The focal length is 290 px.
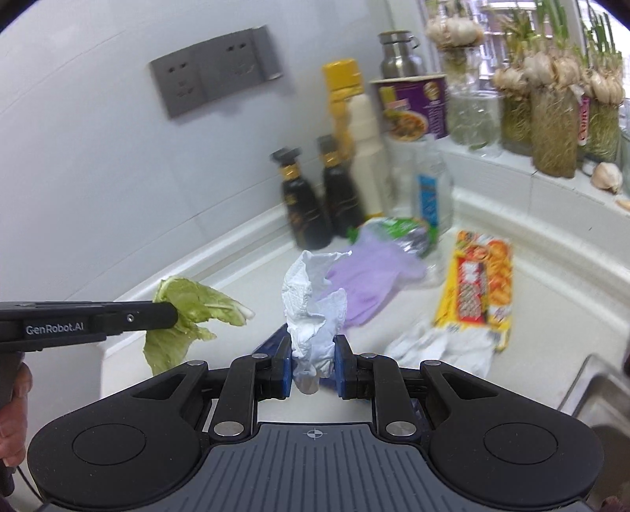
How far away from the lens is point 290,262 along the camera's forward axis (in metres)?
0.438

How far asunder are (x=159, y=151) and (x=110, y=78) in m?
0.134

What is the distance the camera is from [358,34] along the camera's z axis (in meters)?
0.372

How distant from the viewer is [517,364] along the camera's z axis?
0.219 meters

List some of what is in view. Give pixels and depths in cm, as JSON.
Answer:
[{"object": "crumpled white tissue", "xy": [311, 307], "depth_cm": 12.6}]

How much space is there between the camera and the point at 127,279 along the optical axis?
1.231 ft

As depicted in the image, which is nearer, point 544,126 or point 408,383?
point 408,383

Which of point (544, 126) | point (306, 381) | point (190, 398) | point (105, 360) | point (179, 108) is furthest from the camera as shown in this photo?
point (105, 360)

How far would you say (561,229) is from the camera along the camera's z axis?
249mm

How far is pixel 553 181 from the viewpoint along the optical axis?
0.236 m

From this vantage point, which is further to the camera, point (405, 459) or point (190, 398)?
point (190, 398)

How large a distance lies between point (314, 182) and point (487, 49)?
343 millimetres

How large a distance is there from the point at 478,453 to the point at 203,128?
423 millimetres

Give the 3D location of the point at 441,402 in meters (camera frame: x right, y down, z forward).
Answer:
(0.032, 0.034, 0.067)

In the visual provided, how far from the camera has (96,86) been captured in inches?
9.41

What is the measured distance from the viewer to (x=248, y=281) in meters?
0.429

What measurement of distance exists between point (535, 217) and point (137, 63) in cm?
53.2

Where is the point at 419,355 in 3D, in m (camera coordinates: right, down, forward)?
(0.080, 0.065, 0.218)
